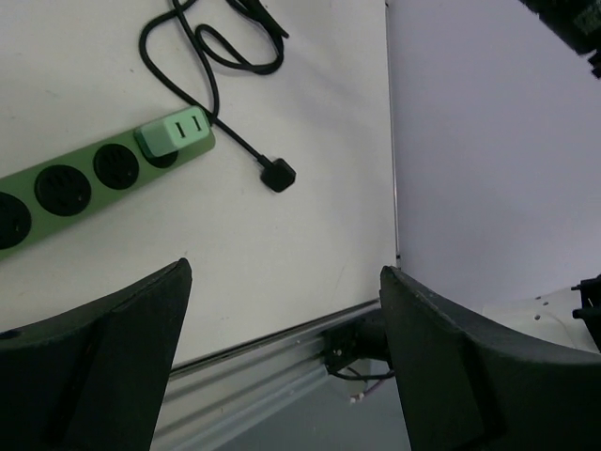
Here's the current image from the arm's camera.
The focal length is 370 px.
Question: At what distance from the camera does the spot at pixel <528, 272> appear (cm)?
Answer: Approximately 73.0 centimeters

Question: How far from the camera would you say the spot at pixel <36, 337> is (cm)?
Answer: Approximately 7.4 centimeters

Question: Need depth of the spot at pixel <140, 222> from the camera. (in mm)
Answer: Approximately 337 millimeters

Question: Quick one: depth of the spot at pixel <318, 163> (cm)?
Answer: Approximately 57.8 centimeters

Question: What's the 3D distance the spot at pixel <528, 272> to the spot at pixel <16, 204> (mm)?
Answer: Approximately 818 millimeters

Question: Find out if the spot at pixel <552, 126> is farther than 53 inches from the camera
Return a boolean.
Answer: False

